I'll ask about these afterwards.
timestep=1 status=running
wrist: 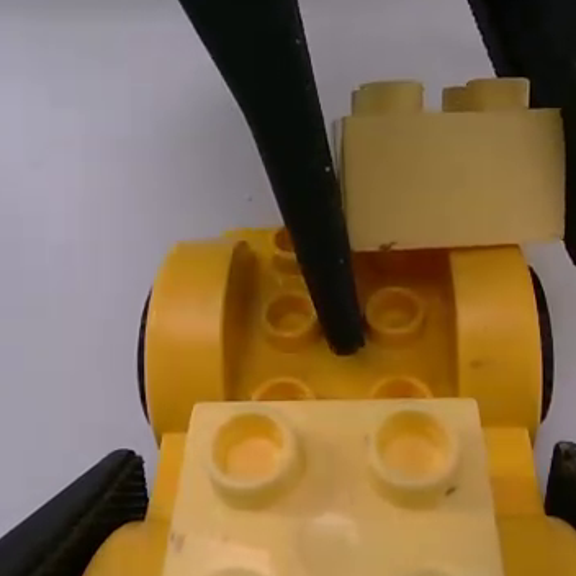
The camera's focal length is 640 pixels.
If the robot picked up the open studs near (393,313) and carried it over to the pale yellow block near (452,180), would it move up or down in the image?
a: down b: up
b

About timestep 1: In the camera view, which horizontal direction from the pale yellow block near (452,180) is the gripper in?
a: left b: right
a

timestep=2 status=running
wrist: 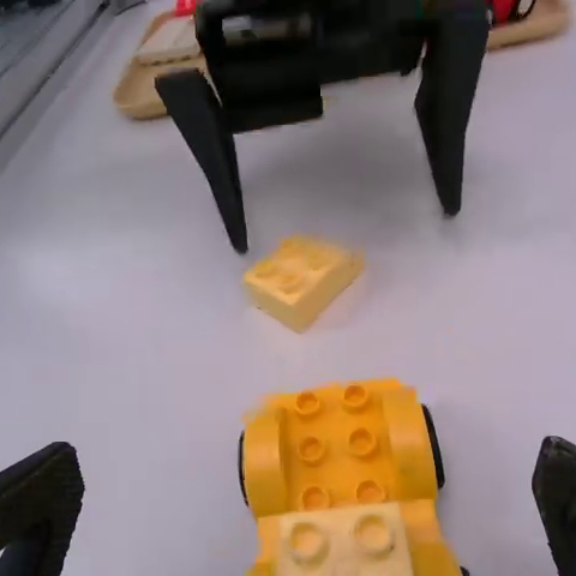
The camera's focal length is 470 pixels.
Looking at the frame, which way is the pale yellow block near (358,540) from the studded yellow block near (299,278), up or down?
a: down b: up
a

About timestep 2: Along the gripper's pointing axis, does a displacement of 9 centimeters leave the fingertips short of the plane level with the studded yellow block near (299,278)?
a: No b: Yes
b

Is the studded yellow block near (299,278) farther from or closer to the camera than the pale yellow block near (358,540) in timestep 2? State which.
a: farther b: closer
a

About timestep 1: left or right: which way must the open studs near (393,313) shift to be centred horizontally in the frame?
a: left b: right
a

